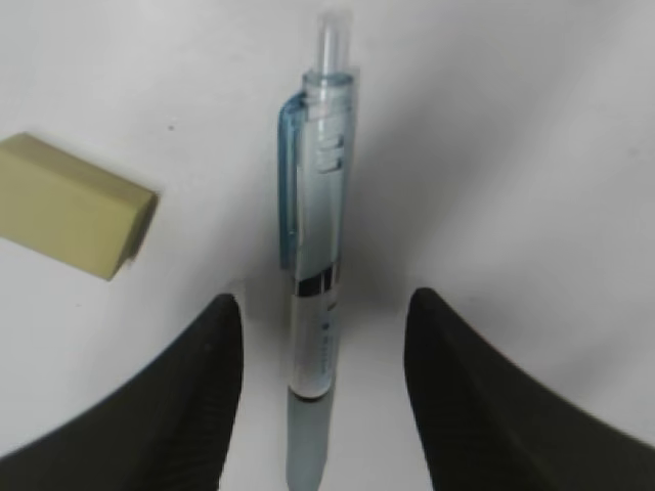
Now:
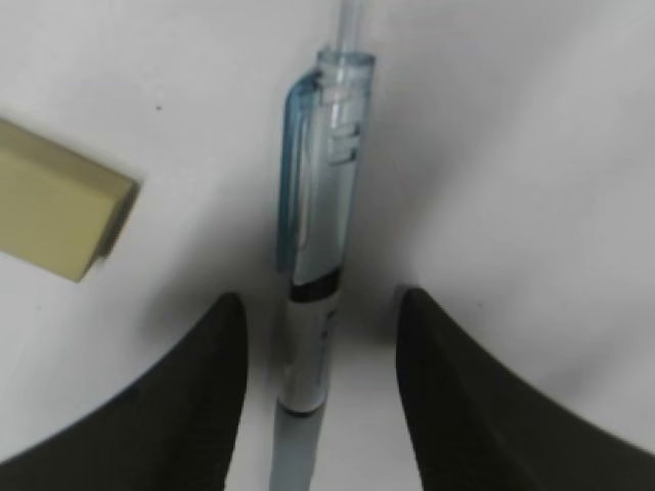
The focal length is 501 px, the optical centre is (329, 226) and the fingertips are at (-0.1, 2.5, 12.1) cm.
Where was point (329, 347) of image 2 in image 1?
[336, 337]
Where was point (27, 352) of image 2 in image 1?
[69, 341]
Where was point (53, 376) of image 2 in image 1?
[93, 363]
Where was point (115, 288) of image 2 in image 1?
[143, 286]
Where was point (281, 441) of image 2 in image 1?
[293, 424]
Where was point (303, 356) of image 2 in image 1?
[307, 346]
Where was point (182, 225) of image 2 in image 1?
[198, 230]
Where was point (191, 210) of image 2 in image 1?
[205, 216]
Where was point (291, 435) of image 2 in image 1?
[301, 418]
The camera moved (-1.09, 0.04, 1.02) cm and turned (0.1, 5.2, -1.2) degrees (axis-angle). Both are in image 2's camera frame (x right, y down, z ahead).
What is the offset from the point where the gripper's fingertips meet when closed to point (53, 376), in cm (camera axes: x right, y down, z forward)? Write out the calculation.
In image 1: (93, 363)
Lens distortion: small
With the camera's turn undone = (93, 363) rotated by (-0.1, -5.2, 1.2) degrees = (32, 365)
Disparity in x = 32 - 53 = -21 px
Pixels from centre = 32 - 329 = -297 px
Depth = (focal length * move right - pixels from centre * move ahead) / disparity = (501 * (-1.09) - (-297) * 1.02) / (-21) = (-546.09 - (-302.94)) / (-21) = -243.15 / (-21) = 11.6 cm
Right of the camera = (x - centre x) * depth / focal length = (53 - 329) * 11.6 / 501 = -6.4 cm
Down from the camera = (y - centre y) * depth / focal length = (376 - 226) * 11.6 / 501 = 3.5 cm
Offset = (right, down, depth) - fingertips = (-6.4, 3.5, 11.6) - (-0.1, 2.5, 12.1) = (-6.3, 1.0, -0.5) cm
Would closing now pinch that exact spot? no
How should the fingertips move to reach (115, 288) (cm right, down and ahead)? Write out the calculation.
In image 1: (143, 286)
Lens distortion: small
With the camera's turn undone = (143, 286) rotated by (-0.1, -5.2, 1.2) degrees = (88, 285)
Disparity in x = 88 - 115 = -27 px
Pixels from centre = 88 - 329 = -241 px
Depth = (focal length * move right - pixels from centre * move ahead) / disparity = (501 * (-1.09) - (-241) * 1.02) / (-27) = (-546.09 - (-245.82)) / (-27) = -300.27 / (-27) = 11.1 cm
Right of the camera = (x - centre x) * depth / focal length = (115 - 329) * 11.1 / 501 = -4.7 cm
Down from the camera = (y - centre y) * depth / focal length = (288 - 226) * 11.1 / 501 = 1.4 cm
Offset = (right, down, depth) - fingertips = (-4.7, 1.4, 11.1) - (-0.1, 2.5, 12.1) = (-4.6, -1.1, -1.0) cm
Would closing now pinch that exact spot? maybe
